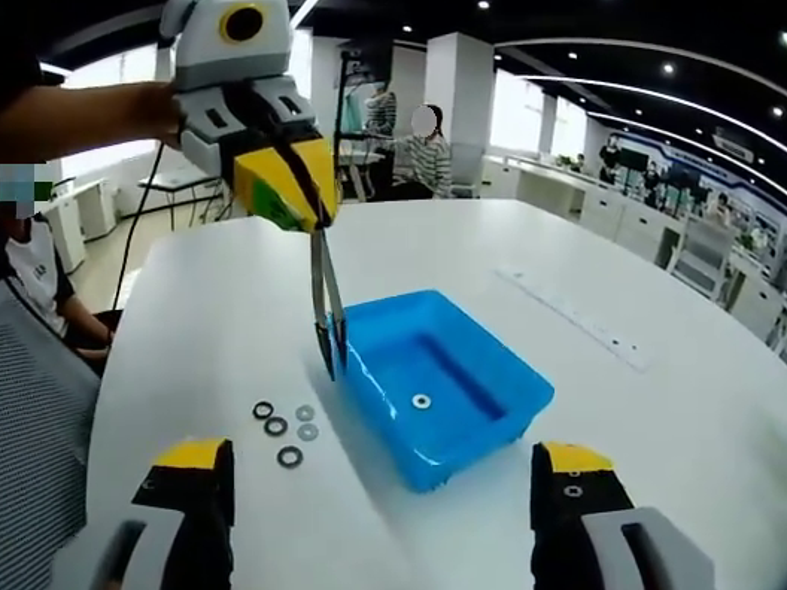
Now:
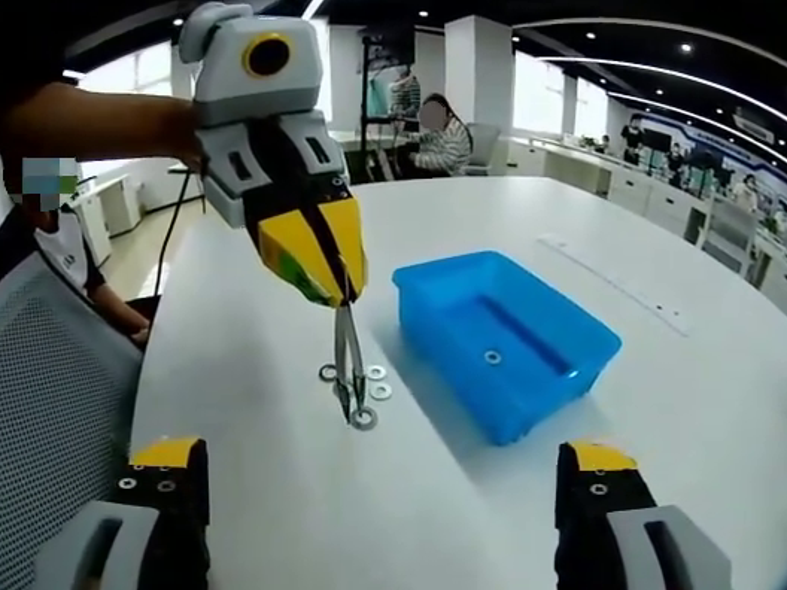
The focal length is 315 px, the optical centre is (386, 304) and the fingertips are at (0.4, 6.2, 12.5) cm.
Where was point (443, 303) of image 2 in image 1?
[379, 343]
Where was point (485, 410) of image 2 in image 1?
[404, 458]
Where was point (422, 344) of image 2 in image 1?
[353, 385]
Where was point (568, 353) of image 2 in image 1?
[502, 398]
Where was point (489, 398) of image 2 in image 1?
[404, 449]
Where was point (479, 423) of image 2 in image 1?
[399, 470]
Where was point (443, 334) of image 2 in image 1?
[372, 377]
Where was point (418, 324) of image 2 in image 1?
[351, 363]
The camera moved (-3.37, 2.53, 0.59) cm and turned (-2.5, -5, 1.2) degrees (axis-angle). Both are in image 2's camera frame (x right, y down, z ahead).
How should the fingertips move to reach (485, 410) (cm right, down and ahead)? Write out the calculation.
Same point in image 1: (404, 458)
Lens distortion: too large to triangulate
Depth by eye ≈ 18.7 cm
Right of the camera ≈ 6.3 cm
Down from the camera ≈ 6.8 cm
Offset = (right, down, depth) − fingertips = (6.3, 6.8, 18.7) − (0.4, 6.2, 12.5) = (5.9, 0.6, 6.2) cm
Would closing now pinch that exact spot? no
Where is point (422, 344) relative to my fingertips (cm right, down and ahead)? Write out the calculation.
Same point in image 1: (353, 385)
Lens distortion: small
Without the rotation = (353, 385) rotated by (2.5, 5, -1.2) degrees = (382, 370)
Shift in x = 382 − 422 = -40 px
Pixels from centre = 382 − 386 = -4 px
Depth = (focal length × move right − pixels from centre × move ahead) / shift = (315 × (-3.37) − (-4) × 0.59) / (-40) = (-1061.55 − (-2.36)) / (-40) = -1059.19 / (-40) = 26.5 cm
Right of the camera = (x − centre x) × depth / focal length = (422 − 386) × 26.5 / 315 = 3.0 cm
Down from the camera = (y − centre y) × depth / focal length = (344 − 304) × 26.5 / 315 = 3.4 cm
Offset = (right, down, depth) − fingertips = (3.0, 3.4, 26.5) − (0.4, 6.2, 12.5) = (2.6, -2.8, 14.0) cm
Would closing now pinch that exact spot? no
